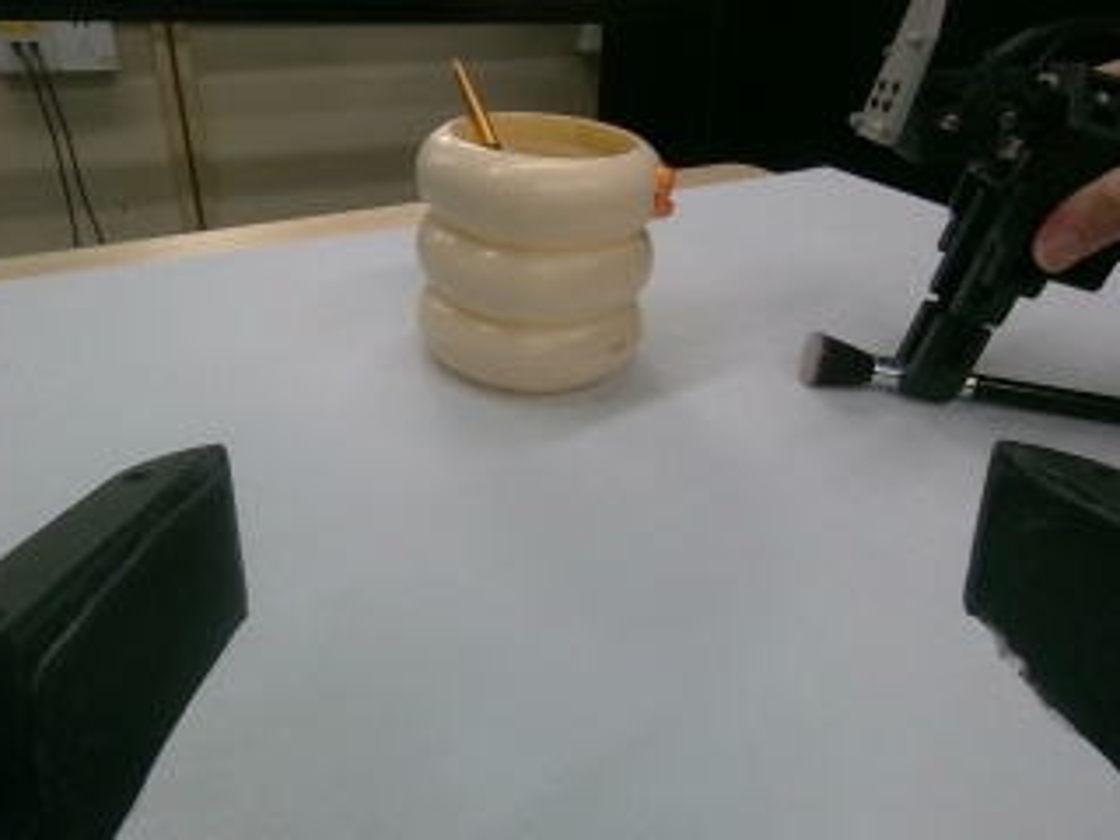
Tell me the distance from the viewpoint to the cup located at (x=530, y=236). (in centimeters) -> The depth is 28.4 centimeters.
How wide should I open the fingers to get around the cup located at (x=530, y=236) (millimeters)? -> Something like 97 millimeters.
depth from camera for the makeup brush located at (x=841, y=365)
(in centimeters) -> Roughly 34.6 centimeters from the viewpoint.
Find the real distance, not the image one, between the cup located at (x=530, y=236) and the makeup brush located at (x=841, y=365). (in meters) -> roughly 0.161 meters
